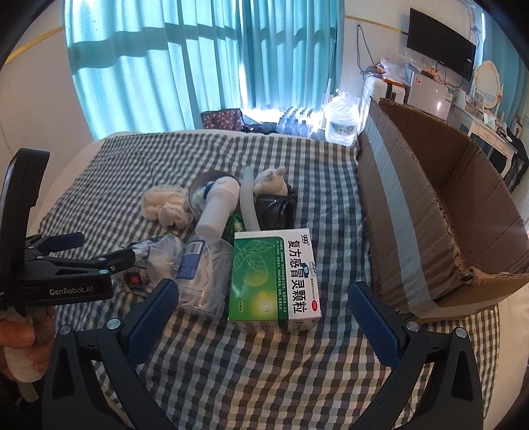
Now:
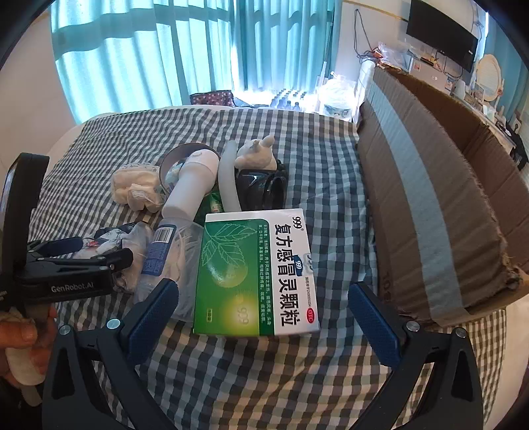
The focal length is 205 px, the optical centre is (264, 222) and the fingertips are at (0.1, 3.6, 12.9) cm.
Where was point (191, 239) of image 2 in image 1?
[216, 251]
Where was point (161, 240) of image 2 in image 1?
[193, 252]
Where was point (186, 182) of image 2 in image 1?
[214, 205]
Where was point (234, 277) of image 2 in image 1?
[259, 279]
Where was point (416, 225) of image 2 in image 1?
[396, 238]
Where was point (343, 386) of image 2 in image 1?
[343, 371]
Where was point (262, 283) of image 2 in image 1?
[280, 283]
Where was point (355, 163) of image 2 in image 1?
[354, 186]
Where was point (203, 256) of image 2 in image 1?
[235, 264]
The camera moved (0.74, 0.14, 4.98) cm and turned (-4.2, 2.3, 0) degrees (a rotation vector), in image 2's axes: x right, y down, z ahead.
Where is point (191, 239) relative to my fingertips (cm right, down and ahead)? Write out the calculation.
Same point in image 1: (216, 251)
Lens distortion: too large to triangulate
Depth ≈ 17.8 cm
Right of the camera ≈ -6.6 cm
Down from the camera ≈ 1.6 cm
Offset = (right, down, depth) - fingertips = (-6.6, 1.6, 17.8) - (0.1, 3.6, 12.9) = (-6.7, -2.0, 4.9) cm
Between the fingers? no
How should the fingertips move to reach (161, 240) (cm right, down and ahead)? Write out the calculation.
Same point in image 1: (193, 252)
Lens distortion: too large to triangulate
Depth ≈ 16.3 cm
Right of the camera ≈ -9.0 cm
Down from the camera ≈ 1.6 cm
Offset = (right, down, depth) - fingertips = (-9.0, 1.6, 16.3) - (0.1, 3.6, 12.9) = (-9.1, -2.0, 3.4) cm
Between the fingers? no
